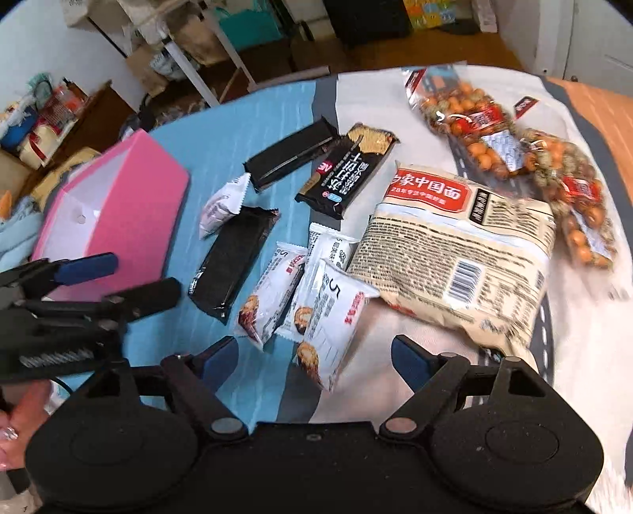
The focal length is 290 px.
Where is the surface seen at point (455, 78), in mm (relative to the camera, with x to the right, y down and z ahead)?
(199, -271, 308)

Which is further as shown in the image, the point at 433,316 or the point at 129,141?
the point at 129,141

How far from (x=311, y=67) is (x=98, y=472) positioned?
4.932 ft

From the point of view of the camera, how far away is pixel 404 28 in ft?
3.24

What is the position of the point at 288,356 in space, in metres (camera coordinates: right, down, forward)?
(-0.020, 0.071, 0.248)

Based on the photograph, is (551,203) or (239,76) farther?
(239,76)

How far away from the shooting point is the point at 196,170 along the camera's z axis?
1.304 ft

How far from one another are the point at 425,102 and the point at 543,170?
0.15 m

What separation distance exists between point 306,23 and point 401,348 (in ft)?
5.64

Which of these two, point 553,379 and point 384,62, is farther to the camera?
point 384,62

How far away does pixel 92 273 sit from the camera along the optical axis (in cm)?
18.5

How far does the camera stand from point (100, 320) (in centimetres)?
10.2

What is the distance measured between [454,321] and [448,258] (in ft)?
0.14

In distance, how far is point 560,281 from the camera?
0.17m

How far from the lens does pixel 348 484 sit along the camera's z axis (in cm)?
4.1

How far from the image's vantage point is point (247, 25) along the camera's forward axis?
0.95 metres

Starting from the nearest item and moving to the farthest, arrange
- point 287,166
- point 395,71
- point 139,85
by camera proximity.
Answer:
1. point 287,166
2. point 395,71
3. point 139,85

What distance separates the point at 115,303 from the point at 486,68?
506 millimetres

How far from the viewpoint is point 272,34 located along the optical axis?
108.1 cm

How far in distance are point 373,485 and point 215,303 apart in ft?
0.88

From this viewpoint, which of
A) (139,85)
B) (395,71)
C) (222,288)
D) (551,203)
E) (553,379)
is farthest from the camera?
(139,85)

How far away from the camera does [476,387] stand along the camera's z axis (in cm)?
7.9

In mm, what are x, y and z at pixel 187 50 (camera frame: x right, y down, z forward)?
(-630, -1131, 1070)
